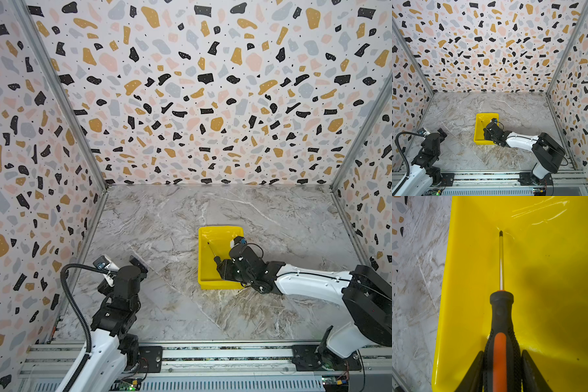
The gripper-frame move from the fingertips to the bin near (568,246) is 79mm to the right, 75mm up and 74mm forward.
